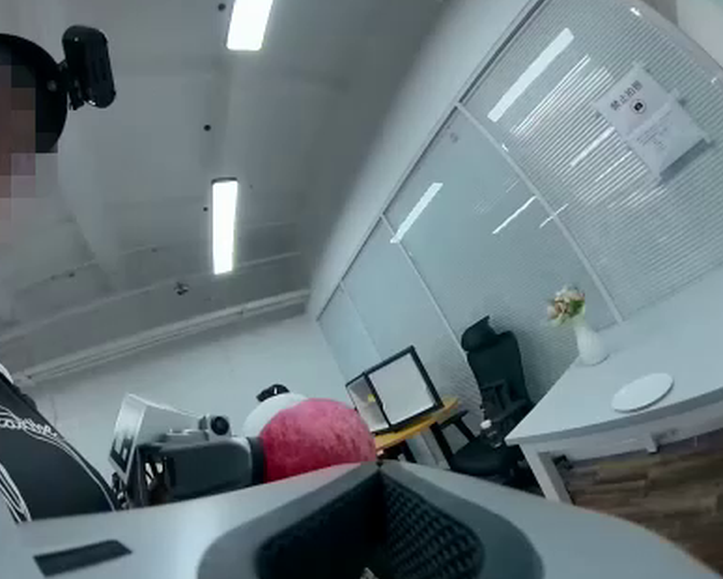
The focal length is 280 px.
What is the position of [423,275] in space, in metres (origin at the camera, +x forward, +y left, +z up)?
(2.328, -0.513, 0.123)

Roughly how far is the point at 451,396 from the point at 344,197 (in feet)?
7.514

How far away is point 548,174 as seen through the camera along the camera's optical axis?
1.347 metres

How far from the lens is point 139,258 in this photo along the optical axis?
10.873 ft

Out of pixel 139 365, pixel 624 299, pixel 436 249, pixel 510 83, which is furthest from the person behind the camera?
pixel 139 365

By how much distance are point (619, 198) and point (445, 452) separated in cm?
204.1

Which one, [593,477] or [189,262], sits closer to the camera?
[593,477]

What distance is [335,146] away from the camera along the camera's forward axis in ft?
9.922

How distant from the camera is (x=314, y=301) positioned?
4.256 metres

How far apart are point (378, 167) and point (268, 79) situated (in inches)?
53.16

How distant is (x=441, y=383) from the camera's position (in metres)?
2.338

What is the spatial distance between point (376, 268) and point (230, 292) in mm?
2649

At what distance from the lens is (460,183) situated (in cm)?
186.1

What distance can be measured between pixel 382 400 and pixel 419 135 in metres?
2.002

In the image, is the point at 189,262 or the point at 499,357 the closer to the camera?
the point at 499,357

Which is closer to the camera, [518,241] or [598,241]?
[598,241]

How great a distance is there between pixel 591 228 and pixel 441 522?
5.519 ft

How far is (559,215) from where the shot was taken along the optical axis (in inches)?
52.70

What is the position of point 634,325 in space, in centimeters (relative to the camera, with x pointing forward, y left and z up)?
(91.5, -119.9, -12.3)

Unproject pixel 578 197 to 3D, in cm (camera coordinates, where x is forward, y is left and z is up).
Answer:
(123.4, -112.3, 52.6)

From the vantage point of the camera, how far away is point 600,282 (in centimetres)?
119.6

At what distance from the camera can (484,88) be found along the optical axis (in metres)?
1.534

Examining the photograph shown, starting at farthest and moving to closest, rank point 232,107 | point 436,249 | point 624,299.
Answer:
point 232,107 → point 436,249 → point 624,299
